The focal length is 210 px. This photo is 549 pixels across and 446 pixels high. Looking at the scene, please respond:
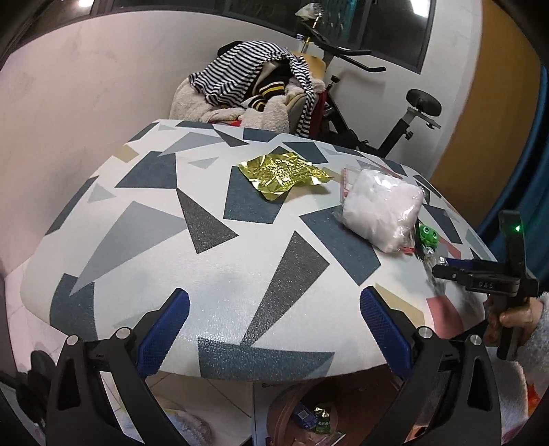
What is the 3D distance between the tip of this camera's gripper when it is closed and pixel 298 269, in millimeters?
101

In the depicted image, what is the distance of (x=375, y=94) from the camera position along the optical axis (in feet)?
3.452

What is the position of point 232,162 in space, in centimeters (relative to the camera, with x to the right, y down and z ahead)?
(-7.7, -12.3, 37.9)

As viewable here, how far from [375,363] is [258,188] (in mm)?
280

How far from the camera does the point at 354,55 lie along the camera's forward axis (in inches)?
26.45

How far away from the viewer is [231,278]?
20.3 cm

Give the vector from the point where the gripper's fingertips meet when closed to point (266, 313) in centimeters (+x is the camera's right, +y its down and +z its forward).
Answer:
(-0.6, 4.3, 5.2)

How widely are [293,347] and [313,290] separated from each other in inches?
2.58

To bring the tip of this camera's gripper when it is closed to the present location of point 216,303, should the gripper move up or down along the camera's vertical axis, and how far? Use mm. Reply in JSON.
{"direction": "down", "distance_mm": 34}

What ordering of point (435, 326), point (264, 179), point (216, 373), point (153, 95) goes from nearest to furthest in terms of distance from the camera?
point (216, 373)
point (435, 326)
point (264, 179)
point (153, 95)

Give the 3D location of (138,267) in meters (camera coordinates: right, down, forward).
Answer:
(-0.139, 0.041, 0.185)

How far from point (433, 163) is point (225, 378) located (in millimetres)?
1464

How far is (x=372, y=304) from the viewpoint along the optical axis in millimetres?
96

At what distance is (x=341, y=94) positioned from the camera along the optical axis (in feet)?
3.943

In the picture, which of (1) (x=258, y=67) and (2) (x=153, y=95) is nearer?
(1) (x=258, y=67)

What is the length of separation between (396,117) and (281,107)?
35.38 inches

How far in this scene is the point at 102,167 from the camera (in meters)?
0.295

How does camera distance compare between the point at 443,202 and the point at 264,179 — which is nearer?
the point at 264,179

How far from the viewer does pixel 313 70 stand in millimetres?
809

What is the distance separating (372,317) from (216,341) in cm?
12.5

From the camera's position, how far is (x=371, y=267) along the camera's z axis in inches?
9.77

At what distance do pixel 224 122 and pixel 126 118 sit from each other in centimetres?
50.9

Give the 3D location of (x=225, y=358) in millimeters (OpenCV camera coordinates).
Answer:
(-39, 106, 146)

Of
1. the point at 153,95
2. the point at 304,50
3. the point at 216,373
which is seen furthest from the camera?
the point at 304,50

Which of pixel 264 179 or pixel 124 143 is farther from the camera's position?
pixel 124 143

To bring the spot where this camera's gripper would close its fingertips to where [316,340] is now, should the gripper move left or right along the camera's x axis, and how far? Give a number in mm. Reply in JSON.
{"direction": "right", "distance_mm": 39}

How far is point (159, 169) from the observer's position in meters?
0.321
